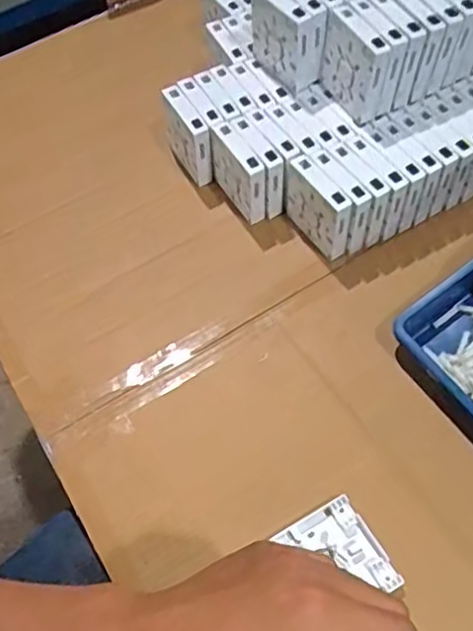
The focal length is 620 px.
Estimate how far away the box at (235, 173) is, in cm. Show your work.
Endpoints: (211, 134), (265, 209)
Actual size ~ 10.6 cm
Size in pixels = sqrt((265 - 211)**2 + (209 - 134)**2) = 92 px
Distance = focal length * actual size / size in pixels = 620 * 10.6 / 92 = 71.4 cm
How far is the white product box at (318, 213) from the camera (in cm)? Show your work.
Endpoints: (286, 172), (347, 238)
Actual size ~ 9.8 cm
Size in pixels = sqrt((347 - 286)**2 + (238 - 172)**2) = 90 px
Distance = focal length * actual size / size in pixels = 620 * 9.8 / 90 = 67.5 cm
